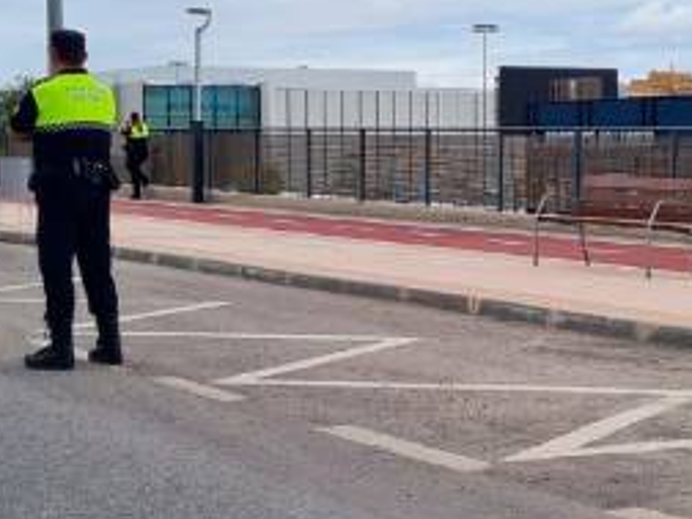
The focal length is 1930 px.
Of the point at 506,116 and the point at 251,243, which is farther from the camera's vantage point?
the point at 506,116

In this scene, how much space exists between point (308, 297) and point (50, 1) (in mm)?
7959

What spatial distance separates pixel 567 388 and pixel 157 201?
26160mm

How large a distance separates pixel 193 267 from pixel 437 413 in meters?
9.82

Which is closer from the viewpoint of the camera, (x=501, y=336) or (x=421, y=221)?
(x=501, y=336)

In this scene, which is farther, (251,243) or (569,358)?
(251,243)

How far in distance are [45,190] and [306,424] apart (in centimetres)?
268

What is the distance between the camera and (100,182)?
1083 centimetres

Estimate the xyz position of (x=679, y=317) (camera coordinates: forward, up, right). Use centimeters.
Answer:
(1301, -39, 219)

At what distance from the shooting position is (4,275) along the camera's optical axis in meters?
17.6

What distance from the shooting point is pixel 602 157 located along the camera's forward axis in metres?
26.6

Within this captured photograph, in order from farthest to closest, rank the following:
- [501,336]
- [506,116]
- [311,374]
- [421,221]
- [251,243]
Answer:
[506,116]
[421,221]
[251,243]
[501,336]
[311,374]

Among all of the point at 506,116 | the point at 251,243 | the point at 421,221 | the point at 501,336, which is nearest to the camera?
the point at 501,336

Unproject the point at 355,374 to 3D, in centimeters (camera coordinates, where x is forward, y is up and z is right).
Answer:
(1070, -64, 5)

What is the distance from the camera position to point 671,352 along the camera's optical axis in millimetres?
11996

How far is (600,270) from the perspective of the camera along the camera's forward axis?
18.1m

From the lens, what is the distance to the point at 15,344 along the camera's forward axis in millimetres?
11916

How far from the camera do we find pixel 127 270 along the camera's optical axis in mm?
18731

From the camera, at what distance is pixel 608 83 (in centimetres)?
8019

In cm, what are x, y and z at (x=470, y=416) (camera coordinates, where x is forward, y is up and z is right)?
(920, -74, 59)

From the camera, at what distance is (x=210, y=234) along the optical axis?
23.8m

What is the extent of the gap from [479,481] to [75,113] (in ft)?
13.6

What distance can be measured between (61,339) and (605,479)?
4.00 m
